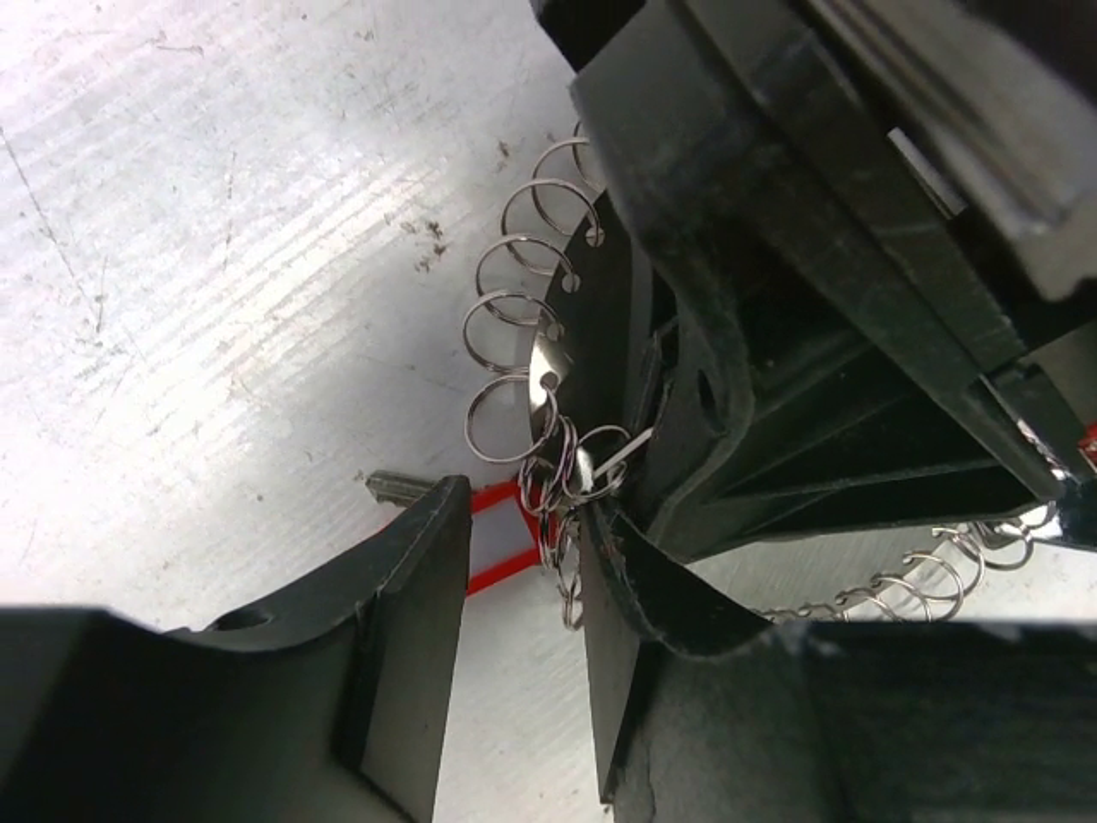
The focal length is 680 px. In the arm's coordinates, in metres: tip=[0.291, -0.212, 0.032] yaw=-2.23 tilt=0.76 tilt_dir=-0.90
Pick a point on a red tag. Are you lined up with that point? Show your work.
Red tag: pixel (499, 530)
Where the gripper would land if lowered straight down: (513, 482)
Gap right in the image ≈ -0.002 m
Gap up in the image ≈ -0.013 m
Image right, in the arm's axes = (cos(yaw), sin(yaw)) = (cos(-2.23), sin(-2.23)) = (-0.612, -0.790)
Image up, in the arm's axes = (-sin(yaw), cos(yaw)) = (0.790, -0.612)
Move = gap right × image right + gap up × image up = -0.002 × (-0.612, -0.790) + (-0.013) × (0.790, -0.612) = (-0.009, 0.010) m
Goal = tip + move = (0.291, -0.212) + (-0.009, 0.010) = (0.282, -0.202) m
Distance to move = √((-0.009)² + 0.010²) = 0.013 m
Lined up (within 0.02 m)? 0.013 < 0.02, so yes
